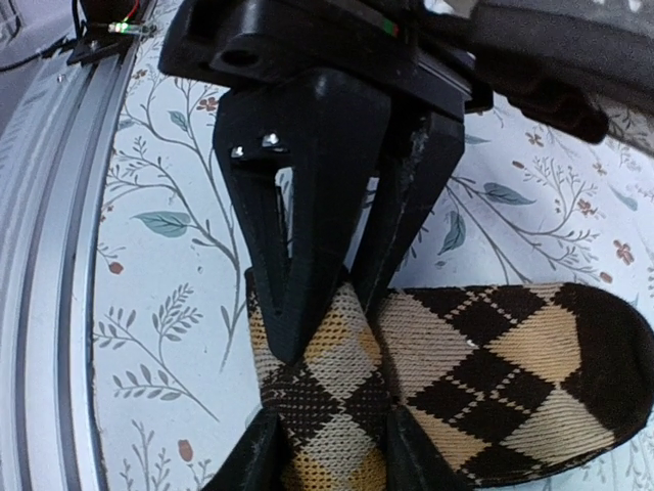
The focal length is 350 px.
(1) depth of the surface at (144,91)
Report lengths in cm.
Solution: 21.7 centimetres
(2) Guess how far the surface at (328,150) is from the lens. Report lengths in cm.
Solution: 7.1 centimetres
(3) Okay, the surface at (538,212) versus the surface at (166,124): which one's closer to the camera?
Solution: the surface at (538,212)
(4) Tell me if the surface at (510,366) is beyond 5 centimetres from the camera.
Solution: yes
